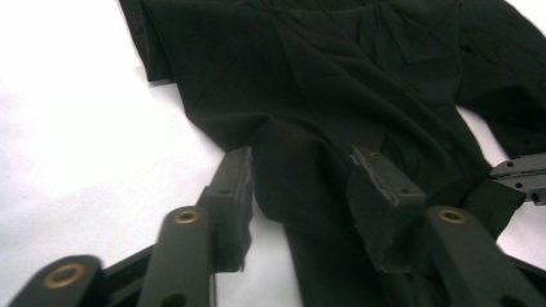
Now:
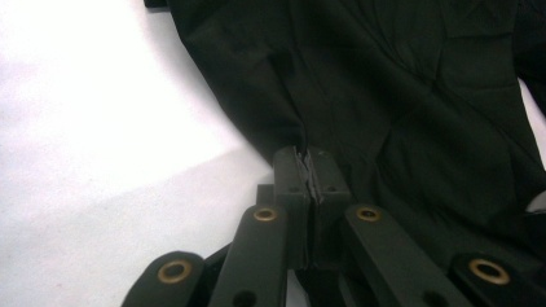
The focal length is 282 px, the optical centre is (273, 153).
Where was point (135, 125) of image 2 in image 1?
[144, 191]
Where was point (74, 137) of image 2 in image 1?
[93, 208]
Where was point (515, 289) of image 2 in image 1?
on the gripper
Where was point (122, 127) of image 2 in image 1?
[133, 195]
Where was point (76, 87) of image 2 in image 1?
[93, 162]
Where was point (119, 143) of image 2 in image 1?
[131, 209]
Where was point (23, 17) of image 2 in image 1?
[47, 104]
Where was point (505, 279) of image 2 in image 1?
on the gripper
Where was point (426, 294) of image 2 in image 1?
on the gripper
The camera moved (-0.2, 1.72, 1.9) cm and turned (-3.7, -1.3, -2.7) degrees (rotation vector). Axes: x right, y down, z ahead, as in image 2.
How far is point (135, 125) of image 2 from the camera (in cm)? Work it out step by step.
Same point in image 1: (144, 191)
Lens distortion: small
Corrected for the turn = (144, 191) rotated by (3.7, 1.3, 2.7) degrees = (151, 166)
Disparity in y = 166 - 125 = 41 px
Pixels from centre = 166 - 153 = 13 px
Depth = (focal length * move down - pixels from centre * move ahead) / disparity = (282 * 1.72 - 13 * 1.9) / 41 = (485.04 - 24.7) / 41 = 460.34 / 41 = 11.2 cm
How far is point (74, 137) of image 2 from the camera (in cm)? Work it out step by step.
Same point in image 1: (93, 208)
Lens distortion: small
Corrected for the turn = (93, 208) rotated by (3.7, 1.3, 2.7) degrees = (102, 181)
Disparity in y = 181 - 137 = 44 px
Pixels from centre = 181 - 153 = 28 px
Depth = (focal length * move down - pixels from centre * move ahead) / disparity = (282 * 1.72 - 28 * 1.9) / 44 = (485.04 - 53.2) / 44 = 431.84 / 44 = 9.8 cm
